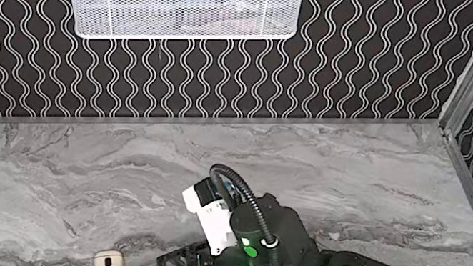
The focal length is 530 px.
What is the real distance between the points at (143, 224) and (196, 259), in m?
0.448
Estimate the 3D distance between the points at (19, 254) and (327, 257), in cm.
63.4
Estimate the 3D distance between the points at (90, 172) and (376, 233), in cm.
59.4
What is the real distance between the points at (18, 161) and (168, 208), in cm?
34.9
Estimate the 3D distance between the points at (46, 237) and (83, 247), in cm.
7.7
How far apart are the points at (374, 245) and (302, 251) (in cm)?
53.6
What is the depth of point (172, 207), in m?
1.080
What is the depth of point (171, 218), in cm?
105.7
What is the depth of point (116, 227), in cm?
105.3
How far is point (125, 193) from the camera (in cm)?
110.3
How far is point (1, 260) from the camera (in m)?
1.004
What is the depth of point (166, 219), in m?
1.060
